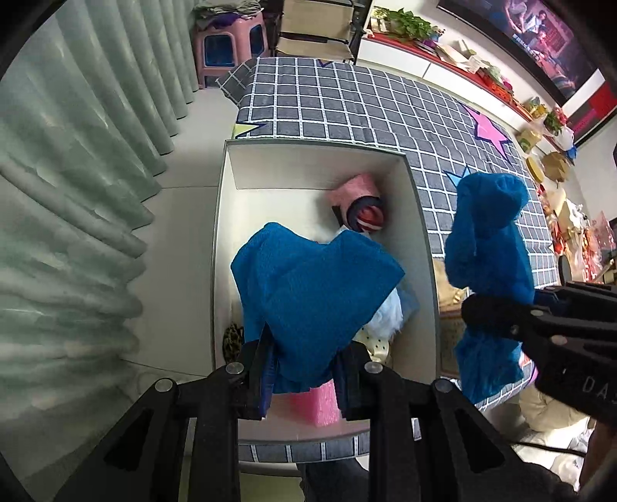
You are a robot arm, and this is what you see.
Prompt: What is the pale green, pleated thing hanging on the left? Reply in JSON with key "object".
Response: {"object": "curtain"}

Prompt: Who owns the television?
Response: The photo can't tell me who owns it.

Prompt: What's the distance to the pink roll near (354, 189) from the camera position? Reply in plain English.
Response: The pink roll near (354, 189) is at a depth of 26.8 centimeters.

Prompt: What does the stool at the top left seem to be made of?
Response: Plastic

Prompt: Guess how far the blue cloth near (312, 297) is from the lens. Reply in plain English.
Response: The distance between the lens and the blue cloth near (312, 297) is 8.5 centimeters.

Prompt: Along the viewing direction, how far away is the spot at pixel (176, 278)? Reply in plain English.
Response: The depth of the spot at pixel (176, 278) is 78.9 centimeters.

